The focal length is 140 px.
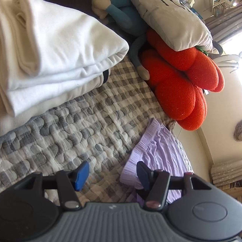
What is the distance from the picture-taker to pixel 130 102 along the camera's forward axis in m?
0.35

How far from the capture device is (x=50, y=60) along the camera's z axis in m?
0.08

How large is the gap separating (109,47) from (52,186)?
0.527 ft

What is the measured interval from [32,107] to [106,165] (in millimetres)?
159

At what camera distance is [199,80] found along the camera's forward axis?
373mm

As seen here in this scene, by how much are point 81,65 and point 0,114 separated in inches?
3.49

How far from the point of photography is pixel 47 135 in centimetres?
18.2

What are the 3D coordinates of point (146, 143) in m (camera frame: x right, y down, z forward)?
(0.058, 0.050, 0.308)

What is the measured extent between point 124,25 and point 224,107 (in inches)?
83.35

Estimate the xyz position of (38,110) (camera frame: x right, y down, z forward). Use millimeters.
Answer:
(-81, -12, 120)

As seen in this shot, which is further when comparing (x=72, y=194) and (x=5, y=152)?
(x=5, y=152)

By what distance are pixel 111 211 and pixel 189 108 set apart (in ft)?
1.37

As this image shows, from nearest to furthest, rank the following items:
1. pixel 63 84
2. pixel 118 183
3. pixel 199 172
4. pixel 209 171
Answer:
1. pixel 63 84
2. pixel 118 183
3. pixel 199 172
4. pixel 209 171

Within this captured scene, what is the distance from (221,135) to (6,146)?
8.307 ft

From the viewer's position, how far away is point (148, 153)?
293 mm

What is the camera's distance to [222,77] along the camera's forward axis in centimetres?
40.7

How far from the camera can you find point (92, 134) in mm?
236

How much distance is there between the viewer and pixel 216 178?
1.83 meters

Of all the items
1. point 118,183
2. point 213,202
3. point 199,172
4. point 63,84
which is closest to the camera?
point 213,202

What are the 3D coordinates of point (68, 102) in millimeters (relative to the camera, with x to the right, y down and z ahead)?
(-92, -33, 230)

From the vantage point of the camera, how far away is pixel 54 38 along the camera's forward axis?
95 millimetres

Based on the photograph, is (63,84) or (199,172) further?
(199,172)

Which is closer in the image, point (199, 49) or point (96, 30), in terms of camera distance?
point (96, 30)
